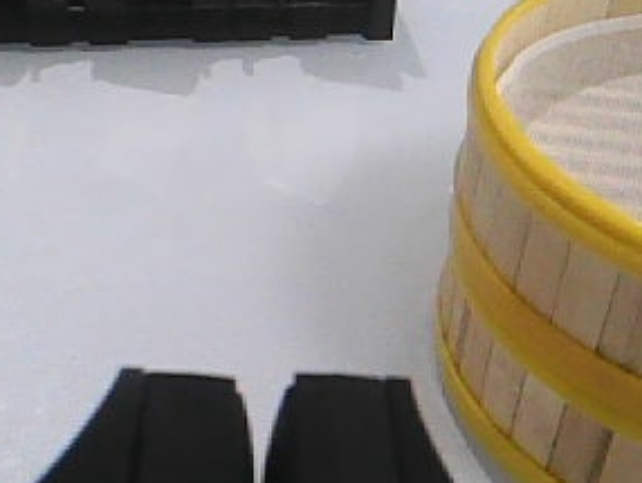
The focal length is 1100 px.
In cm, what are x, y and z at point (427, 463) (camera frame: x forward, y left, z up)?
(10.0, -0.9, -2.0)

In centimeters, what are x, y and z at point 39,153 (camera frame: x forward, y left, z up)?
(56.0, 14.5, 4.5)

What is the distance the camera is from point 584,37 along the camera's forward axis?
1.539 ft

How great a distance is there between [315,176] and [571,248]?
22.9 cm

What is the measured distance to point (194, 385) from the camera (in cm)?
11.0

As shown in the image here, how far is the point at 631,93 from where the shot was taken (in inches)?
18.17

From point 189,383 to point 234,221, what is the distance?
0.419m

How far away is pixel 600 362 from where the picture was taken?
35.9cm

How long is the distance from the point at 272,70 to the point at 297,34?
0.121 feet

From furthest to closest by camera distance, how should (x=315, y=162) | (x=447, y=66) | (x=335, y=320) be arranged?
(x=447, y=66), (x=315, y=162), (x=335, y=320)

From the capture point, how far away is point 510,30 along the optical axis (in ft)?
1.405

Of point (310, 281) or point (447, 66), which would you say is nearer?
point (310, 281)

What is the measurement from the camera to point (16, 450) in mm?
412

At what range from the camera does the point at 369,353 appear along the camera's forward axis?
1.524 ft

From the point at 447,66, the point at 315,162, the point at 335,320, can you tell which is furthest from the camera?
the point at 447,66

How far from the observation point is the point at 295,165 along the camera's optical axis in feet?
1.860

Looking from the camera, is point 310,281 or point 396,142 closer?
point 310,281

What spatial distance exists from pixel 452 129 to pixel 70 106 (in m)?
0.209

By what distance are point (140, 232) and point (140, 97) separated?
0.119 m

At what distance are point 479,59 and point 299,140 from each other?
19.4 centimetres

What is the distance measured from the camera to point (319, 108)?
60.9cm

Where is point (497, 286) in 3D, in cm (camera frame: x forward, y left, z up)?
(39.0, -6.1, -1.6)

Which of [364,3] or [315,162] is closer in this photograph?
[315,162]
